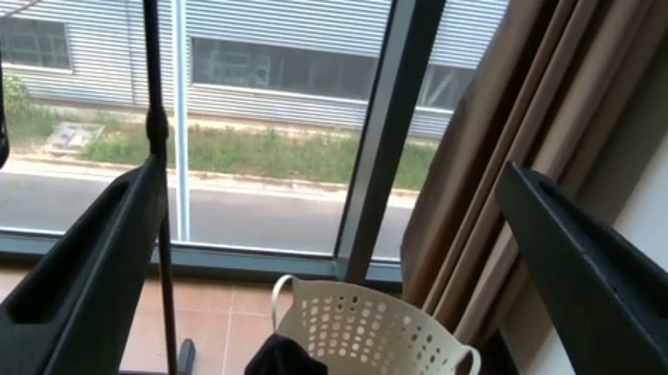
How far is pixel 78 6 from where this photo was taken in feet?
3.93

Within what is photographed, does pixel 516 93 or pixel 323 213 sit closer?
pixel 516 93

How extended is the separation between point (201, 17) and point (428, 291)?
103.7cm

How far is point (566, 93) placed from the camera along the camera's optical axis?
3.598ft

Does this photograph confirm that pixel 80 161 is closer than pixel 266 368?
No

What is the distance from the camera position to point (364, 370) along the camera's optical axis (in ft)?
4.03

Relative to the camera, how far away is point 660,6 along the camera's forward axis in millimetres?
1024

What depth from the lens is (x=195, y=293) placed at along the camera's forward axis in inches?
54.61

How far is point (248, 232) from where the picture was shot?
1.59 metres

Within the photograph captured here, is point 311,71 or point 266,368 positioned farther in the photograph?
point 311,71

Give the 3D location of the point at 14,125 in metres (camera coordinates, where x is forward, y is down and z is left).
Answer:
(1.338, -0.193, 0.993)

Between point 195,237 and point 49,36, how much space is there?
0.77m

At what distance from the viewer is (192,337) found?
1.26 m

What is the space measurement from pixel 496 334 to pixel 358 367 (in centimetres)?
49.2

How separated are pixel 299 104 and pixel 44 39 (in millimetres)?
745

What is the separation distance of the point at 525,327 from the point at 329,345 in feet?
1.92

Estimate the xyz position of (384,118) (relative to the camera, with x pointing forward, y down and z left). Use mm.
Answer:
(1168, -172, -123)

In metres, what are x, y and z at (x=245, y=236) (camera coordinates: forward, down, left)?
(1.597, 0.175, 0.318)

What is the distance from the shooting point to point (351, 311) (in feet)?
4.05

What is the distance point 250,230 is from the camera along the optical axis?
5.209ft

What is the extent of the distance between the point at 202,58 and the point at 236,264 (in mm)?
657
